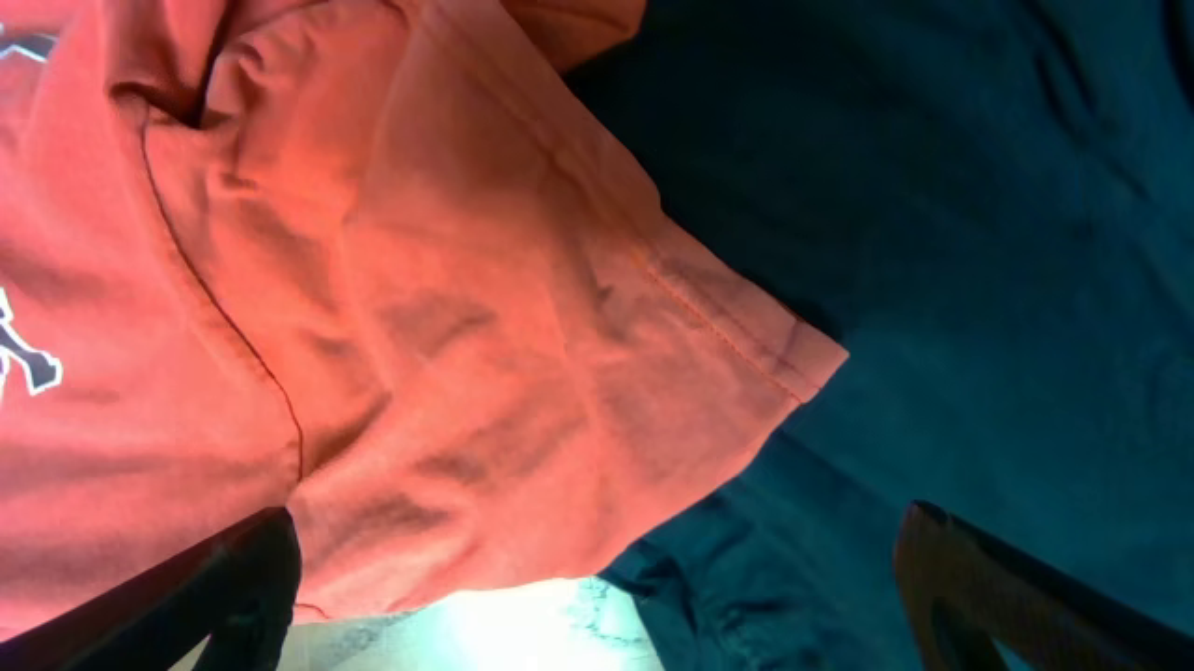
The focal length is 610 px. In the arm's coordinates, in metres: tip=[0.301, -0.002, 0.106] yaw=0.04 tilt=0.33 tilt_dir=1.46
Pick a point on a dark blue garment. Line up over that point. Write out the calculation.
Dark blue garment: pixel (918, 155)
Spot straight below the gripper: (577, 406)
Offset right in the image ≈ 0.106 m
Offset up in the image ≈ 0.081 m
Image right, in the arm's axes = (cos(yaw), sin(yaw)) = (cos(0.04), sin(0.04)) = (0.999, 0.040)
Image up, in the arm's axes = (-sin(yaw), cos(yaw)) = (-0.040, 0.999)
Move = offset right * image right + offset up * image up = 0.106 * (0.999, 0.040) + 0.081 * (-0.040, 0.999) = (0.103, 0.085) m
Goal = tip + move = (0.301, -0.002) + (0.103, 0.085) = (0.404, 0.083) m
Length of the move = sqrt(0.103^2 + 0.085^2) = 0.134 m
Lined up before moving (within 0.02 m)? 0.134 >= 0.02, so no
